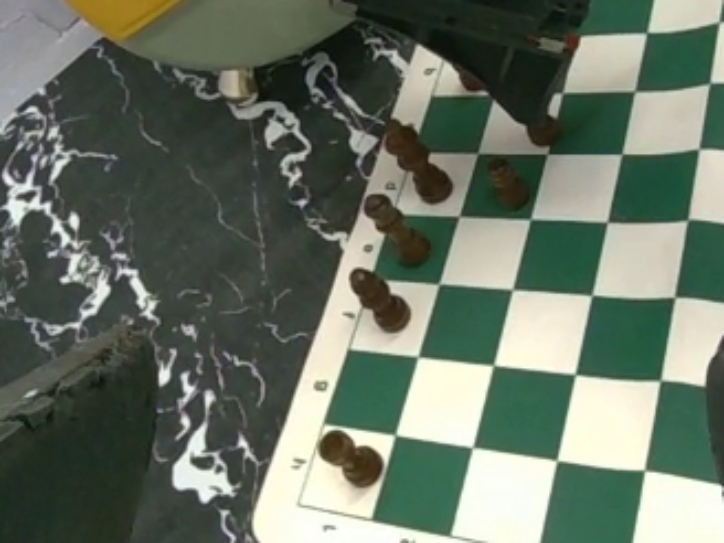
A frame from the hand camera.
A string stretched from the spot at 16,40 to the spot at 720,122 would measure 487 millimetres.
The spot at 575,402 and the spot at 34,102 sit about 458 millimetres from each other.
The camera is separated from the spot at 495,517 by 377 millimetres.
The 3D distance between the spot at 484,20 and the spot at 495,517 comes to 193 millimetres.
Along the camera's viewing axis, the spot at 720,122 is 417 millimetres out.
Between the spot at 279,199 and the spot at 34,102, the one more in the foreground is the spot at 279,199.
